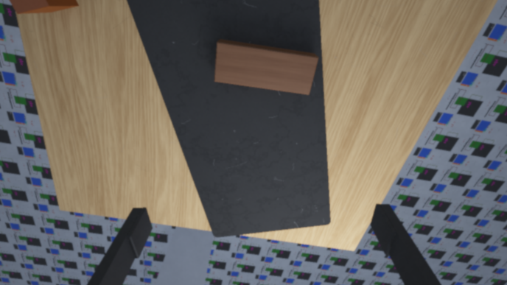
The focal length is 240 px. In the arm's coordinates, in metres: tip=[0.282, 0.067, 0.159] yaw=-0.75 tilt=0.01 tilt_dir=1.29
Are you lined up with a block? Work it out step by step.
Block: pixel (264, 67)
Spot straight below the gripper: (259, 83)
Error right in the picture ≈ 0.006 m
Error up in the picture ≈ 0.026 m
Picture right, in the arm's axes = (cos(yaw), sin(yaw)) = (cos(-0.75), sin(-0.75)) = (0.732, -0.682)
Picture up, in the arm's axes = (-sin(yaw), cos(yaw)) = (0.682, 0.732)
Move = error right * picture right + error up * picture up = 0.006 * (0.732, -0.682) + 0.026 * (0.682, 0.732) = (0.022, 0.015) m
Target = tip + move = (0.282, 0.067) + (0.022, 0.015) = (0.304, 0.082) m
Distance to move = sqrt(0.022^2 + 0.015^2) = 0.027 m
Lined up (within 0.02 m)? 0.027 >= 0.02, so no
